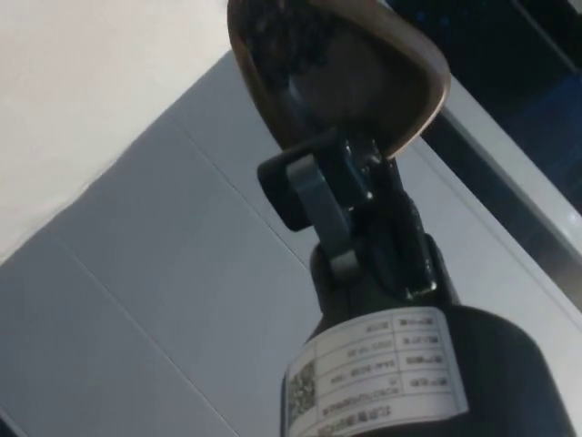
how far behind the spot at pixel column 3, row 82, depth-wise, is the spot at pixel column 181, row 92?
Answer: Roughly 0.29 m.
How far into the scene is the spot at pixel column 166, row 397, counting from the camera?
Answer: Roughly 1.46 m.
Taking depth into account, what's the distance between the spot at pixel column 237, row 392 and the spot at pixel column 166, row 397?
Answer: Roughly 0.19 m.
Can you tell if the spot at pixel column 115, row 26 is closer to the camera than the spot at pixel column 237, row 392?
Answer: Yes.
